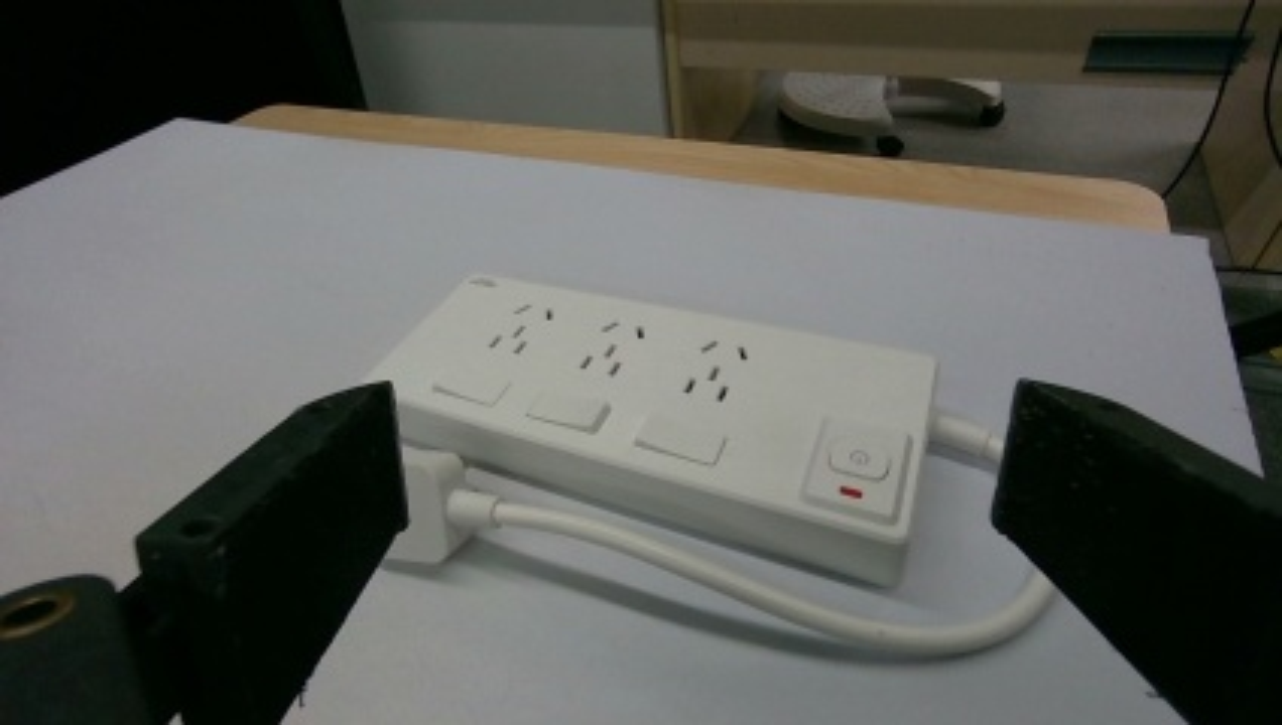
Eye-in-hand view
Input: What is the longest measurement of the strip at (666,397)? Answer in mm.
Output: around 208 millimeters
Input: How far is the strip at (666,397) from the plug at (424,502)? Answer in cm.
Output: 9.1 centimeters
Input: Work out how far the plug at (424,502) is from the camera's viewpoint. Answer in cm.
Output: 21.0 centimeters from the camera.
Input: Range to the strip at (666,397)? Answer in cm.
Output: 24.1 centimeters or so.
